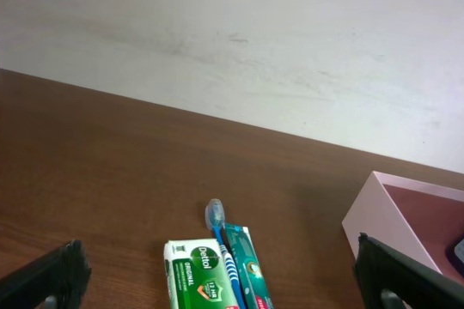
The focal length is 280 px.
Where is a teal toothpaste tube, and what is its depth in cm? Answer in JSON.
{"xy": [253, 282], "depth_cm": 26.3}
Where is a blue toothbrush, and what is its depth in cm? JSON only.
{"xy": [215, 215], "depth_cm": 33.0}
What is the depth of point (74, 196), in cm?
33.5
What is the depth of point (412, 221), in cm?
37.8
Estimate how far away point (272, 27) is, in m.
0.53
